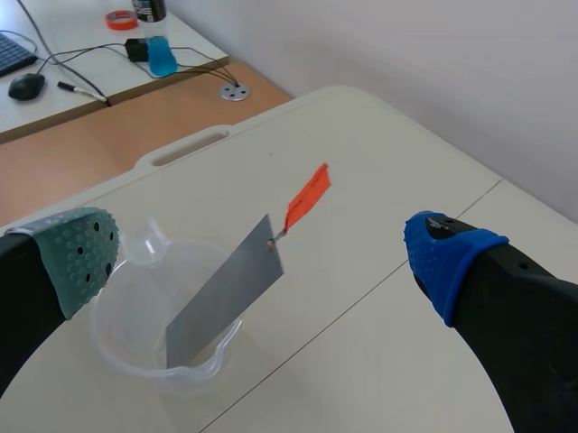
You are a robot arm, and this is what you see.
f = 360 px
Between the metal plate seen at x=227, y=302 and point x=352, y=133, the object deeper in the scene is point x=352, y=133.
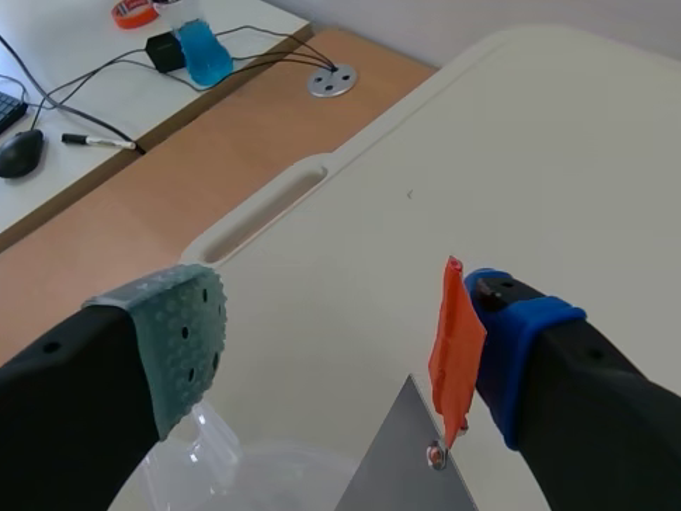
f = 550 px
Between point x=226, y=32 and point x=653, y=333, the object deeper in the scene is point x=226, y=32.
